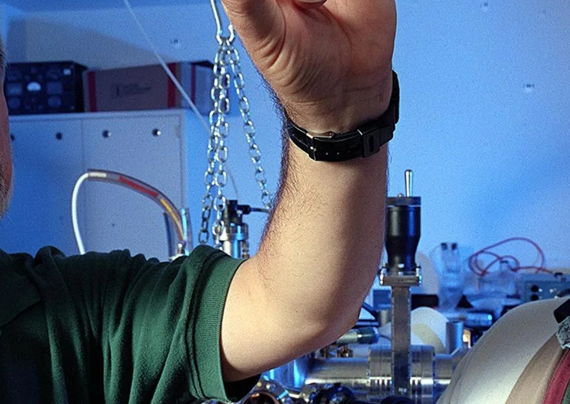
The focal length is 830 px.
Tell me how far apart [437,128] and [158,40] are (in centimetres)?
154

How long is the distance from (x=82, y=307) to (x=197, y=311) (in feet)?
0.50

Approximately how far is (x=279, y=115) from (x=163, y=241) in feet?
10.5

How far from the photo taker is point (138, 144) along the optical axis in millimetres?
4030

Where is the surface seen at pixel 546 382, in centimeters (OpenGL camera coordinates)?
(32, -22, -101)

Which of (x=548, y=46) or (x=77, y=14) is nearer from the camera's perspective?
(x=548, y=46)

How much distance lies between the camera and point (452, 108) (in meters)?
3.79

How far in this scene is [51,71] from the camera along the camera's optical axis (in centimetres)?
419

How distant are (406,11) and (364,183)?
3.23 m

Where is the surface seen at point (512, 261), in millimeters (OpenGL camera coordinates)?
(1084, -285, -3900)

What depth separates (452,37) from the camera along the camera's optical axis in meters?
3.81

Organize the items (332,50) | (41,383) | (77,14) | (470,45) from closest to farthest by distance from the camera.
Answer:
(332,50) < (41,383) < (470,45) < (77,14)

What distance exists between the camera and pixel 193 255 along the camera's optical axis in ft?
3.29

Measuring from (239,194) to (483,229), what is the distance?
1.20 meters

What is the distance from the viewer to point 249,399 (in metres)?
1.30

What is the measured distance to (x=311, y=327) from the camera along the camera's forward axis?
872mm

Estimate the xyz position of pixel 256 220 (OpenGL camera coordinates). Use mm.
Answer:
(-133, -91, -3884)

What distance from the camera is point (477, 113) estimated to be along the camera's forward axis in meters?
3.80

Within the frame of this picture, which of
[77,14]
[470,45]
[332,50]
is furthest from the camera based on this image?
[77,14]

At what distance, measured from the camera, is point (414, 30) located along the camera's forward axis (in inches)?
149

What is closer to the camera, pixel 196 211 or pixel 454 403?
pixel 454 403

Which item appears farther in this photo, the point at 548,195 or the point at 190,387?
the point at 548,195

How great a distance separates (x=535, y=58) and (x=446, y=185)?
2.41 ft
